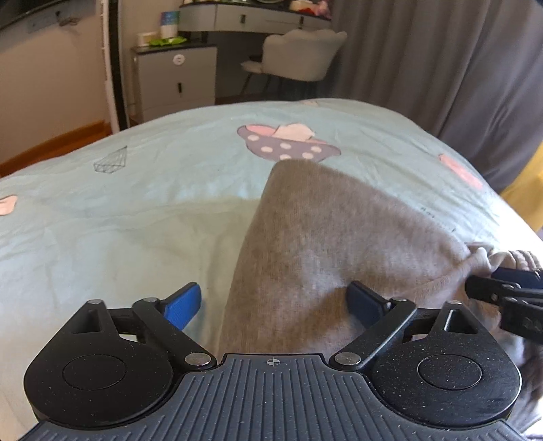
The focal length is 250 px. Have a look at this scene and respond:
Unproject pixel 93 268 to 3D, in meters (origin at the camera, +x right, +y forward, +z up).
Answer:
(-0.147, 0.172, -0.032)

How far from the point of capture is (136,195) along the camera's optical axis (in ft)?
0.768

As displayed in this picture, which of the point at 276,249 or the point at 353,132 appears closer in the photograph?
the point at 276,249

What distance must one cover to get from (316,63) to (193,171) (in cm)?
123.4

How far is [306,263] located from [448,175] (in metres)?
0.383

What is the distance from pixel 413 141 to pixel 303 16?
1277 mm

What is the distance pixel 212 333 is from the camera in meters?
0.150

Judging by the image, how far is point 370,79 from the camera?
1.221 meters

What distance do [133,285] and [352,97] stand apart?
158.4cm

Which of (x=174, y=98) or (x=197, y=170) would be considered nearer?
(x=197, y=170)

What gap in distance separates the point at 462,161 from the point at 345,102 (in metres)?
0.305

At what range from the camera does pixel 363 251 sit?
0.507 ft

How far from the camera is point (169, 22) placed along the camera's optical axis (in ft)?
3.285

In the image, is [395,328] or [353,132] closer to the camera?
[395,328]

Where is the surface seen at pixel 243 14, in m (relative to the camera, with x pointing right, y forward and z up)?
(-0.147, 0.953, 1.087)

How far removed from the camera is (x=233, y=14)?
93.4 centimetres

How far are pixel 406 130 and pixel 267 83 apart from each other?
1.227 m

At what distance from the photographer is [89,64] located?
955mm

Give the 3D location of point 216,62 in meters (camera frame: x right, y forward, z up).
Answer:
(-0.286, 1.075, 0.839)

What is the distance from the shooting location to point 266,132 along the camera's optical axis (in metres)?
0.346

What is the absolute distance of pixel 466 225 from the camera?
279 millimetres

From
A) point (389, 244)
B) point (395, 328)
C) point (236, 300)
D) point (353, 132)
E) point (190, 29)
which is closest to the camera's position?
point (395, 328)

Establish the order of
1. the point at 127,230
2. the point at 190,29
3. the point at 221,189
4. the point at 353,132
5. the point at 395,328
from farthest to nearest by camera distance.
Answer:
the point at 190,29, the point at 353,132, the point at 221,189, the point at 127,230, the point at 395,328
